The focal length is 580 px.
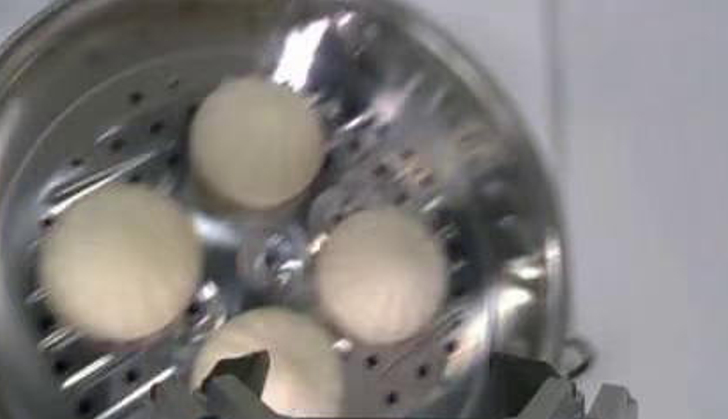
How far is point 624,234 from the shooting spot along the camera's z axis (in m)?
0.59

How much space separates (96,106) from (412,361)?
23.1cm

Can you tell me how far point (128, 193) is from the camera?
0.28 meters

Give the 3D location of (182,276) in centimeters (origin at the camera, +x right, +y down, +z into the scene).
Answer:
(-8.7, 3.2, 27.6)

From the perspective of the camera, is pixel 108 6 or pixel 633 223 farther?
pixel 633 223

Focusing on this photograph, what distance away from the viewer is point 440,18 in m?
0.65

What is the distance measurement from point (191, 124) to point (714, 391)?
1.796ft

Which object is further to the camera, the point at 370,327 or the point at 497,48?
the point at 497,48

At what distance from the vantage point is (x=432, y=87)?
35.5 centimetres

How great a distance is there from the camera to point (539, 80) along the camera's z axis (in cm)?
66.6

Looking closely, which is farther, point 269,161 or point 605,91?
point 605,91

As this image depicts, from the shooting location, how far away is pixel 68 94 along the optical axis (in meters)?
0.31

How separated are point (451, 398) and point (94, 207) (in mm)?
215

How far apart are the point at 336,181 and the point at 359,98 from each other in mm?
62

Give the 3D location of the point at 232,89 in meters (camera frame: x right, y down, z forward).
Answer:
(-0.074, -0.067, 0.324)

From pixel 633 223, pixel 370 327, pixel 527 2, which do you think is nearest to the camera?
pixel 370 327

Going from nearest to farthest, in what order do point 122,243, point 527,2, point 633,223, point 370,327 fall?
point 122,243 < point 370,327 < point 633,223 < point 527,2

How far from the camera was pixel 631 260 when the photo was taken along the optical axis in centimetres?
58.3

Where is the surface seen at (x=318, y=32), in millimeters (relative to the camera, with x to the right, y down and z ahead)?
(-28, -108, 358)

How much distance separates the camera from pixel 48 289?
26.0cm

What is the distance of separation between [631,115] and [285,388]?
53.5 centimetres

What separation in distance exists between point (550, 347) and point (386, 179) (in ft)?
0.47

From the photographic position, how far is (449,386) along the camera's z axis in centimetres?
32.9
